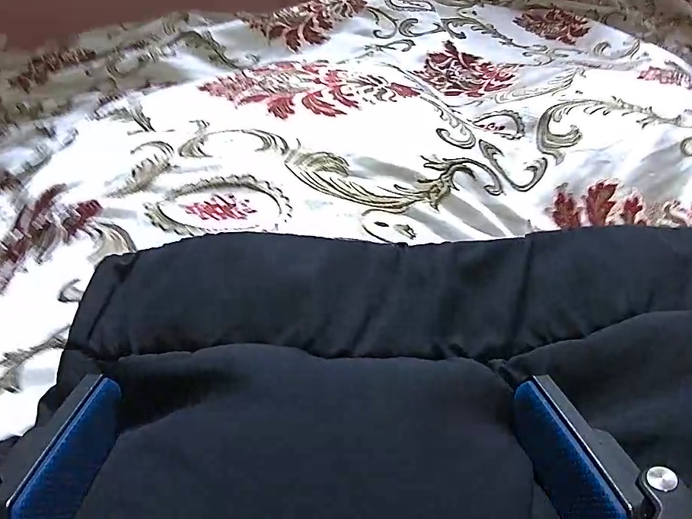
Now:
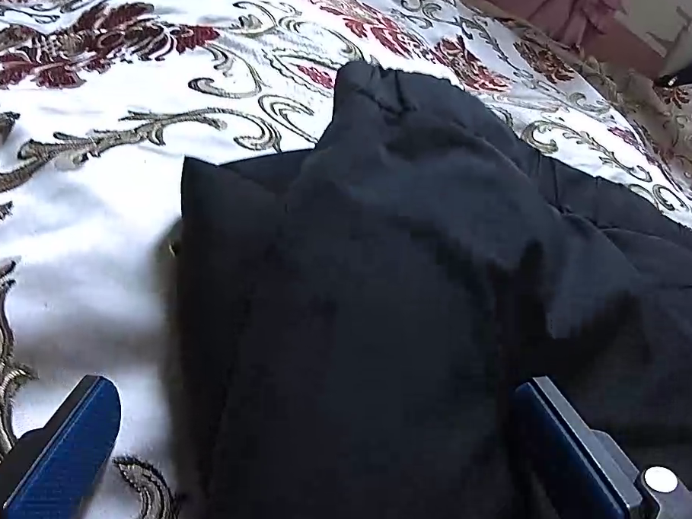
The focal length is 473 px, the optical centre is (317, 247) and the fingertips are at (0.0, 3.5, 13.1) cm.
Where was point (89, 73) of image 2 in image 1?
out of view
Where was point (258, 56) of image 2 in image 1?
[139, 217]
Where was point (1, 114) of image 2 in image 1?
out of view
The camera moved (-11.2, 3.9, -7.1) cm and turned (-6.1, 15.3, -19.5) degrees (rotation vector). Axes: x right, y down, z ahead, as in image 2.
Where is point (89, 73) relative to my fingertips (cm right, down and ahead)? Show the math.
Match in image 1: out of view, so can't triangulate
Estimated depth: about 25.2 cm
Right of the camera: about -14.0 cm
Down from the camera: about -10.7 cm
From the fingertips = (right, down, depth) - fingertips = (-14.0, -10.7, 25.2) - (0.0, 3.5, 13.1) = (-14.0, -14.2, 12.1) cm
Is that point where the fingertips would close? no
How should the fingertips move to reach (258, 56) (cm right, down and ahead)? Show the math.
Match in image 1: (139, 217)
Lens distortion: small
Without the rotation = (139, 217) rotated by (6.1, -15.3, 19.5) degrees = (6, 66)
Disparity in x = 6 - 258 = -252 px
Pixels from centre = 6 - 317 = -311 px
Depth = (focal length * move right - pixels from centre * move ahead) / disparity = (473 * (-11.2) - (-311) * (-7.1)) / (-252) = (-5297.6 - 2208.1) / (-252) = -7505.7 / (-252) = 29.8 cm
Right of the camera: about -4.0 cm
Down from the camera: about -12.9 cm
From the fingertips = (right, down, depth) - fingertips = (-4.0, -12.9, 29.8) - (0.0, 3.5, 13.1) = (-4.0, -16.4, 16.7) cm
Is that point where the fingertips would close? no
